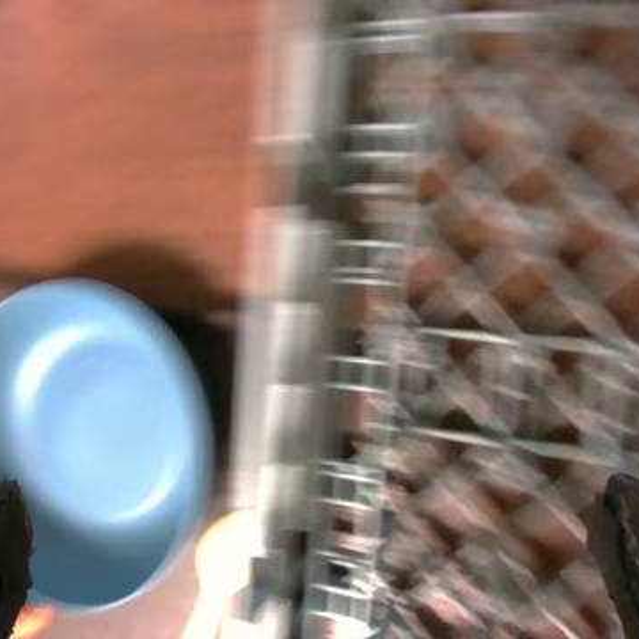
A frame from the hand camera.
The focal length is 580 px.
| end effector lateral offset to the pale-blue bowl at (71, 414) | left: 16 centimetres |
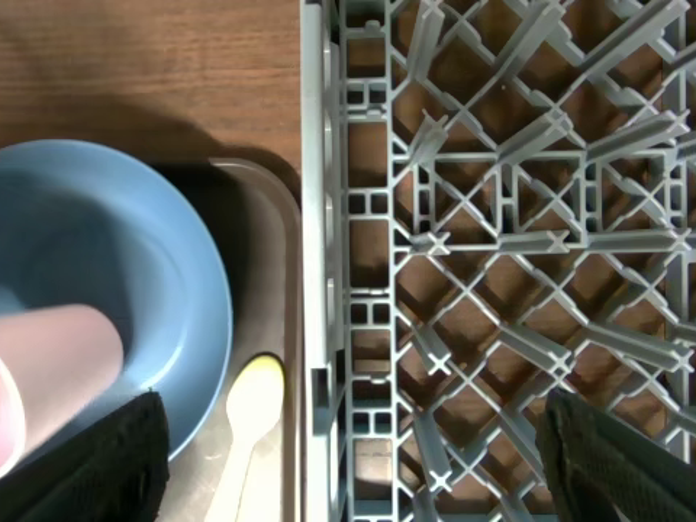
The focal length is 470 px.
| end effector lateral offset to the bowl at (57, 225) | left: 19 centimetres |
